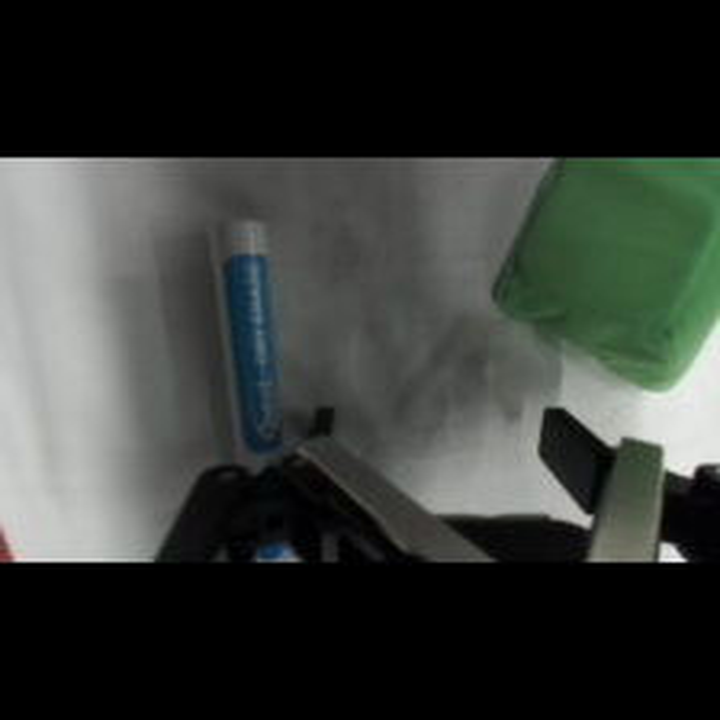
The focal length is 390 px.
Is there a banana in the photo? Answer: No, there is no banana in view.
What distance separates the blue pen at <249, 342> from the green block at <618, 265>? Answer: 140 millimetres.
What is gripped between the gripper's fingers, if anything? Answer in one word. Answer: Nothing
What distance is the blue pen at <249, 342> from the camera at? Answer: 137 millimetres.
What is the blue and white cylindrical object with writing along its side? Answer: A dry-erase marker
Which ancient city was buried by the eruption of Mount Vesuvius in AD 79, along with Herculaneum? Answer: Pompeii
